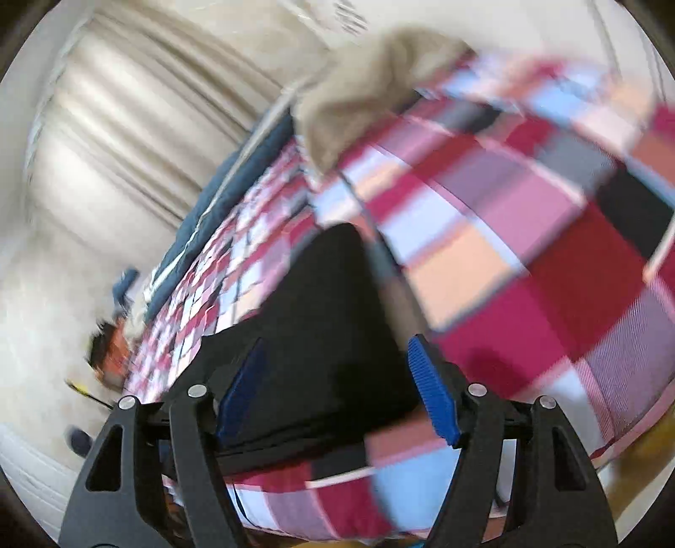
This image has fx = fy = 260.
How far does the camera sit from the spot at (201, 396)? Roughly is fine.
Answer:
I'd estimate 7cm.
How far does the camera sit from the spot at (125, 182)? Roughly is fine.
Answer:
I'd estimate 129cm.
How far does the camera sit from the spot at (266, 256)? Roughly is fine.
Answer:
I'd estimate 44cm.
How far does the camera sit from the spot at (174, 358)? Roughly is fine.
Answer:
I'd estimate 56cm.
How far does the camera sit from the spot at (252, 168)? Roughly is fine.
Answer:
I'd estimate 86cm.
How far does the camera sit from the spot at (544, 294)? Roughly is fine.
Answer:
I'd estimate 11cm.
